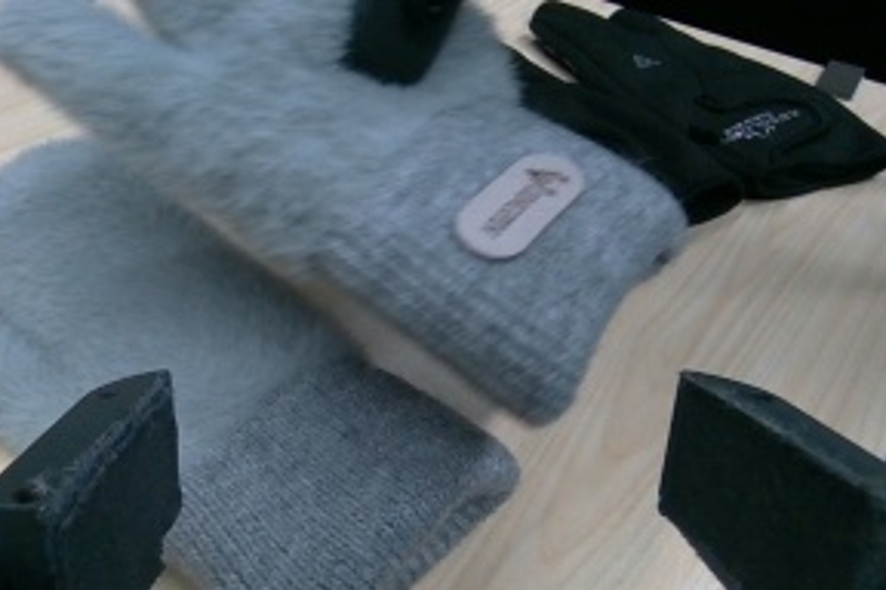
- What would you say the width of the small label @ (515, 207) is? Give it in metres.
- 0.015 metres
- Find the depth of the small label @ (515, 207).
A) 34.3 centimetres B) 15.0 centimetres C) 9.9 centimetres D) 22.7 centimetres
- B
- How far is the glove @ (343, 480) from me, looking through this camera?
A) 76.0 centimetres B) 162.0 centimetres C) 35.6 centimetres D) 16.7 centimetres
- D
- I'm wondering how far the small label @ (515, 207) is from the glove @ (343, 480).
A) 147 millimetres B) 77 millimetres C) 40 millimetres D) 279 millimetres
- B
